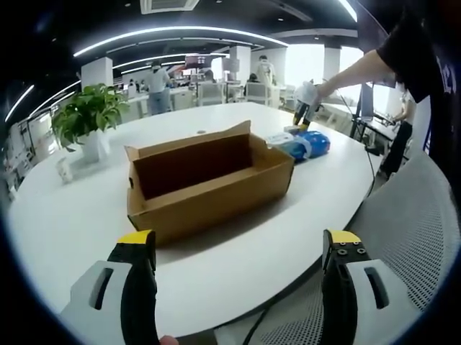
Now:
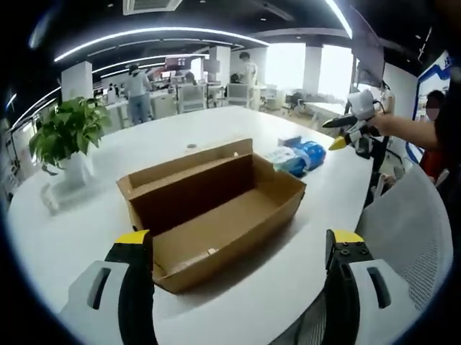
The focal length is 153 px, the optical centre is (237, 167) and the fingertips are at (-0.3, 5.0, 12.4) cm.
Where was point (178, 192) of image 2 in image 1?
[177, 158]
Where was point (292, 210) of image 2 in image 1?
[282, 185]
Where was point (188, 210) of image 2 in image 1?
[186, 178]
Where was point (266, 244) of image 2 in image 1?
[254, 213]
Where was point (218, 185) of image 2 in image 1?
[215, 158]
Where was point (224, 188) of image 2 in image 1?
[220, 162]
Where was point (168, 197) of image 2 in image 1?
[167, 162]
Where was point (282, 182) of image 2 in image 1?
[273, 158]
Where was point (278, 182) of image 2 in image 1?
[269, 158]
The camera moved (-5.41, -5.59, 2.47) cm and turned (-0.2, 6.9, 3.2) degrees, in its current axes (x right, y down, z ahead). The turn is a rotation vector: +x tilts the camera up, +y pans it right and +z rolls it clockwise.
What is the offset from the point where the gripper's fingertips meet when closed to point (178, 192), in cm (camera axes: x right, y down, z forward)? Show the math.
Match in image 1: (177, 158)
Lens distortion: small
With the camera's turn undone = (177, 158) rotated by (0.2, -6.9, -3.2) degrees = (154, 161)
Disparity in y = 161 − 192 = -31 px
Pixels from centre = 161 − 167 = -6 px
Depth = (focal length × move down − pixels from centre × move ahead) / disparity = (153 × (-5.59) − (-6) × 2.47) / (-31) = (-855.27 − (-14.82)) / (-31) = -840.45 / (-31) = 27.1 cm
Right of the camera ≈ -11.1 cm
Down from the camera ≈ 4.7 cm
From the fingertips = (right, down, depth) − fingertips = (-11.1, 4.7, 27.1) − (-0.3, 5.0, 12.4) = (-10.8, -0.3, 14.7) cm
Would closing now pinch that exact spot? no
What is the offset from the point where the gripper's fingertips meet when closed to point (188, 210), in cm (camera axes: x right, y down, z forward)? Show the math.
Match in image 1: (186, 178)
Lens distortion: too large to triangulate
Depth by eye ≈ 29.3 cm
Right of the camera ≈ -10.0 cm
Down from the camera ≈ 8.9 cm
From the fingertips = (right, down, depth) − fingertips = (-10.0, 8.9, 29.3) − (-0.3, 5.0, 12.4) = (-9.7, 3.9, 16.9) cm
Would closing now pinch that exact spot? no
